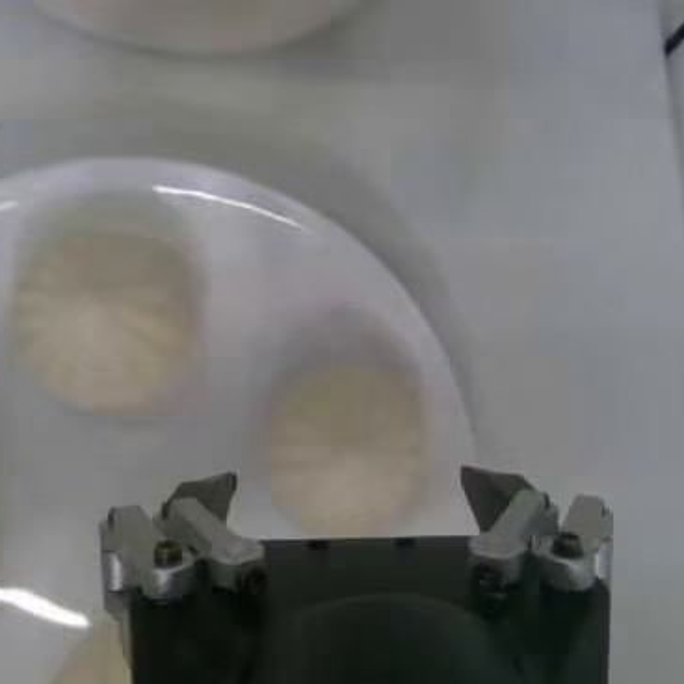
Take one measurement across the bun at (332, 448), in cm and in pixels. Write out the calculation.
True span ≈ 7.8 cm
Edge pixels: (270, 448), (424, 448)
Span in pixels = 424 - 270 = 154 px
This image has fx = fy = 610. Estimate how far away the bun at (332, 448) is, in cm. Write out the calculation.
Depth = focal length · true span / span in pixels = 610 · 7.8 / 154 = 30.9 cm
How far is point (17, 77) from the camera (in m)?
0.307
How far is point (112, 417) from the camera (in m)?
0.291
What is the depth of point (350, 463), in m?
0.309
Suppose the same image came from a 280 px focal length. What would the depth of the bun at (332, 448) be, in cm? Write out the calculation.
Depth = focal length · true span / span in pixels = 280 · 7.8 / 154 = 14.2 cm
